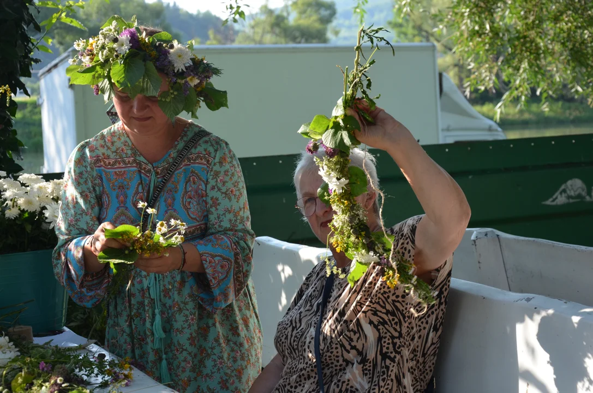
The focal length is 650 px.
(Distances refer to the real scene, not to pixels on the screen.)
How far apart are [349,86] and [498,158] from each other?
5.32 metres

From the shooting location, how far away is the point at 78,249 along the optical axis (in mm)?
2307

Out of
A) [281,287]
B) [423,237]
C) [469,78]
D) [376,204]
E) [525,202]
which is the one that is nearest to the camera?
[423,237]

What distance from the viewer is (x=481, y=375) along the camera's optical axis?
2.15 metres

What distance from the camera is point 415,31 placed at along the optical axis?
7131 cm

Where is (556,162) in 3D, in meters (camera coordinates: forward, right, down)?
(6.98, 2.78, -0.36)

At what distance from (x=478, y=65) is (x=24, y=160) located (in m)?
6.24

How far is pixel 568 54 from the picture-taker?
23.7ft

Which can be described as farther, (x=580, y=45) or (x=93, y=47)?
(x=580, y=45)

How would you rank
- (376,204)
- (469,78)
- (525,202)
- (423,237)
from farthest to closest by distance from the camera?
(469,78), (525,202), (376,204), (423,237)

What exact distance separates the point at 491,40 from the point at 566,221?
2.16 metres

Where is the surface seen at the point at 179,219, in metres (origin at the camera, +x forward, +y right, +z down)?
(2.41, -0.43, 0.08)

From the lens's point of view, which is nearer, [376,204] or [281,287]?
[376,204]

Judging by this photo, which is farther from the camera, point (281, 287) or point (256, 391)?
point (281, 287)

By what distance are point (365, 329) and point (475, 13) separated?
591 centimetres

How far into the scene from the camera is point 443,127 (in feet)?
50.9

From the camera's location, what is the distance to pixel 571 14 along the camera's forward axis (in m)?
6.98

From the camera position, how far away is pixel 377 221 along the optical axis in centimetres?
228

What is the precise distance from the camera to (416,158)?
175 centimetres

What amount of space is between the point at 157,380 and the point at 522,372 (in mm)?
1295

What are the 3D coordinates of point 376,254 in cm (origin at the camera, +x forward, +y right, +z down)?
(177, 22, 16)

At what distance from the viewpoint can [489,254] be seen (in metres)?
3.72

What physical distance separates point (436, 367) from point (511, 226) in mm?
4840
